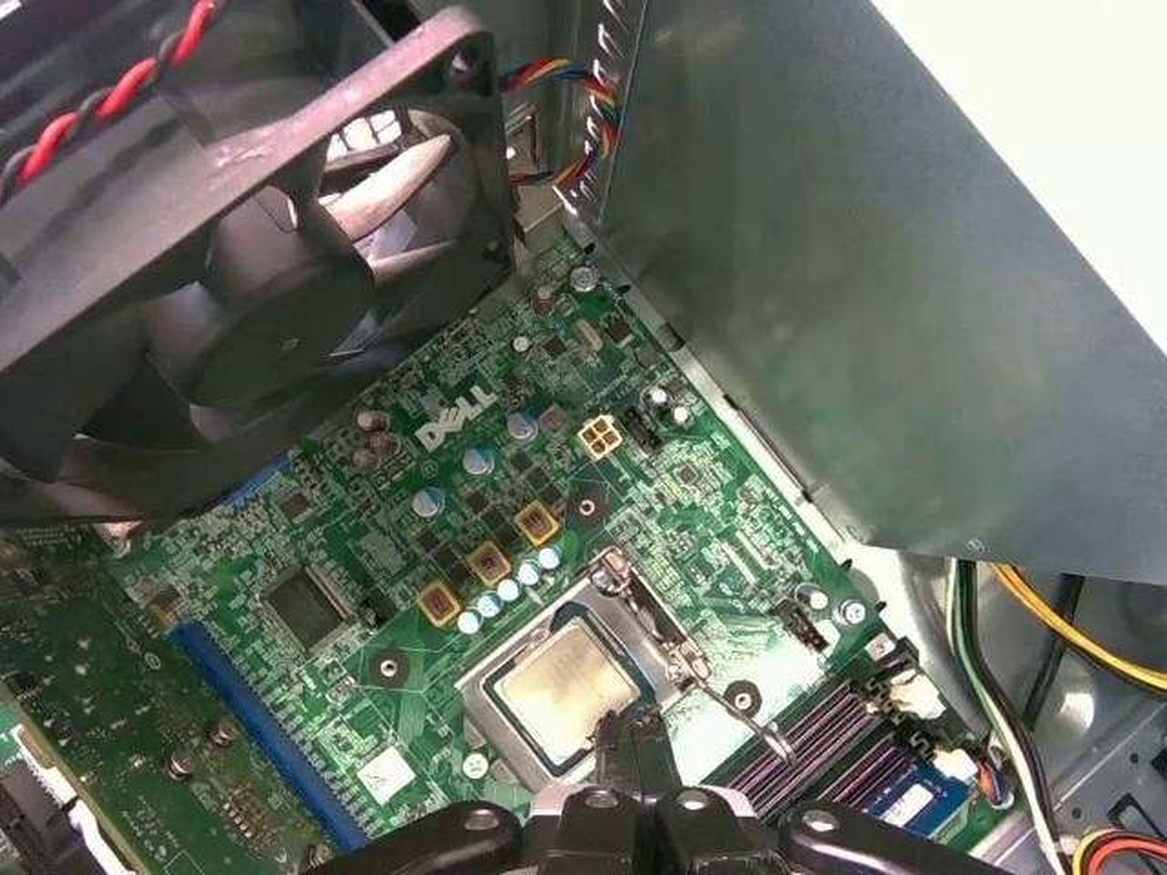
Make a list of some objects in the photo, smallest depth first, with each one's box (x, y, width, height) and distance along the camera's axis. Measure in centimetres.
multicolored wire bundle: [0, 0, 228, 204], 7.0 cm
black cooling fan: [0, 0, 512, 521], 10.3 cm
multicolored wire bundle: [500, 58, 120, 128], 14.1 cm
multicolored wire bundle: [977, 760, 31, 46], 20.8 cm
green expansion card: [0, 241, 999, 634], 21.3 cm

